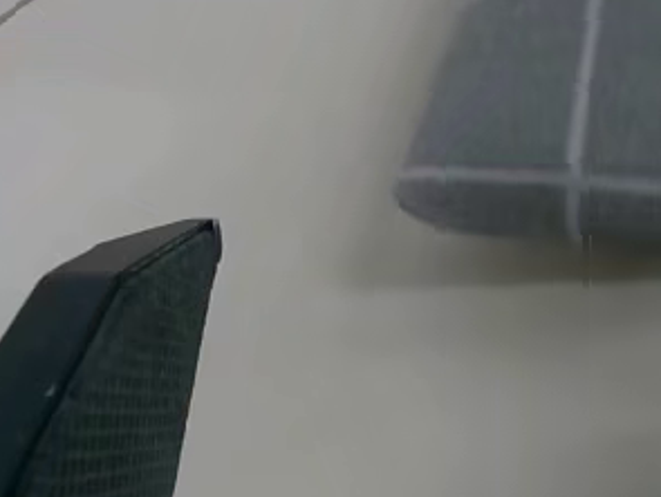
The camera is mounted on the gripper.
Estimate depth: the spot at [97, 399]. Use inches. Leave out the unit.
2.8

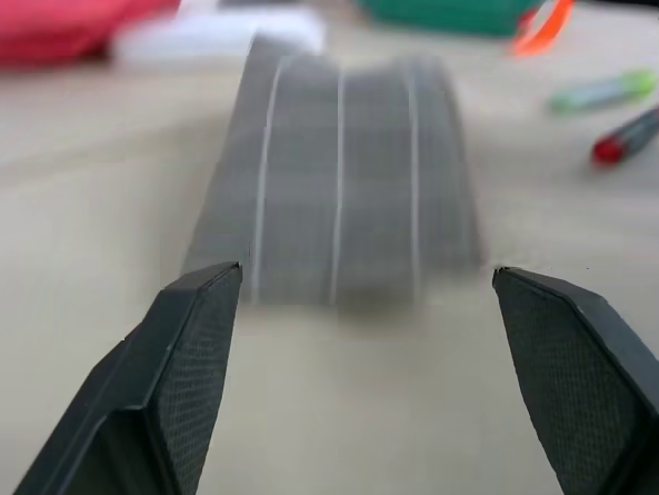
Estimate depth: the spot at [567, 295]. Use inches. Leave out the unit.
2.9

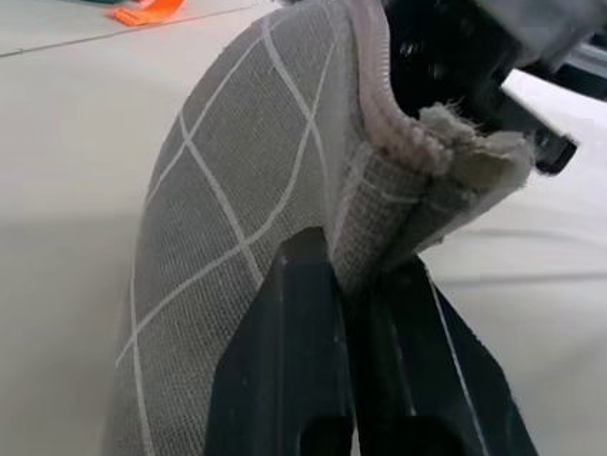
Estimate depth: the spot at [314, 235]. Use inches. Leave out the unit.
3.2

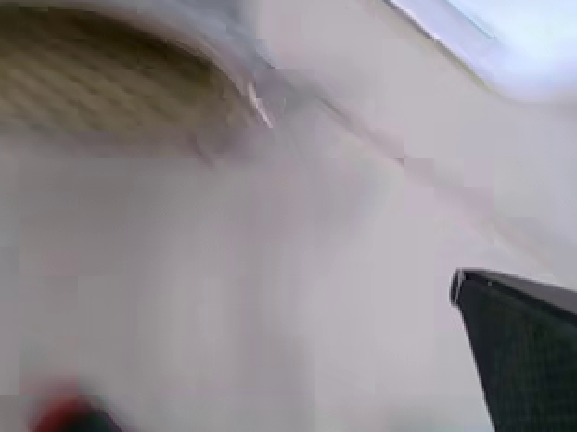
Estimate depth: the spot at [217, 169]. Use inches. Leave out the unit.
10.0

